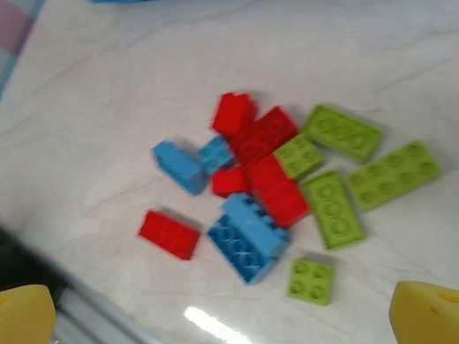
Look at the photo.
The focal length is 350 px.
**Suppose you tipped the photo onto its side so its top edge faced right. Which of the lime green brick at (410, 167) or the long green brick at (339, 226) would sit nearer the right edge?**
the lime green brick

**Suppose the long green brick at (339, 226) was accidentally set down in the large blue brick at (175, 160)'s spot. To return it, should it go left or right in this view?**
right

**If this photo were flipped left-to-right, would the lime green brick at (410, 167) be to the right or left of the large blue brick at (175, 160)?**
left

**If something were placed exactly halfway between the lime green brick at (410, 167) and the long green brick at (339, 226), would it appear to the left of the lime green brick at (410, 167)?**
yes

